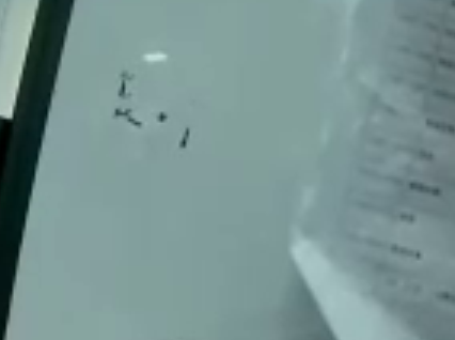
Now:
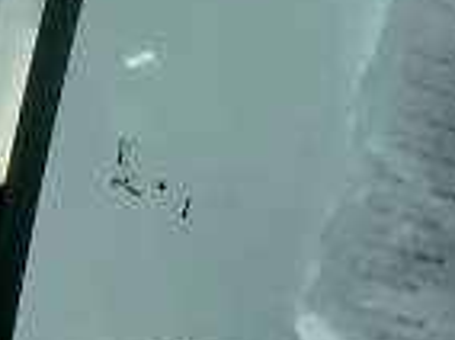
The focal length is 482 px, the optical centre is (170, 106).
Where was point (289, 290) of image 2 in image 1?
[285, 217]
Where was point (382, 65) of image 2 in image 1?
[374, 1]
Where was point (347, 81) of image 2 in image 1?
[340, 16]
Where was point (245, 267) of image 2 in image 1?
[242, 195]
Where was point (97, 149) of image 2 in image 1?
[101, 82]
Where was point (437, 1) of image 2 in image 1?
out of view
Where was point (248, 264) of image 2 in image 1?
[245, 192]
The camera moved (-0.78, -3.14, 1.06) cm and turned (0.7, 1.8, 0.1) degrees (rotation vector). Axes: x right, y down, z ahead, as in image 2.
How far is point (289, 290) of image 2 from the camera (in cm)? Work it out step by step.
Match in image 1: (285, 217)
Lens distortion: too large to triangulate
Depth ≈ 22.4 cm
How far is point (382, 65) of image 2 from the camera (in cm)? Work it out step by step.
Match in image 1: (374, 1)
Lens distortion: too large to triangulate
Depth ≈ 22.9 cm
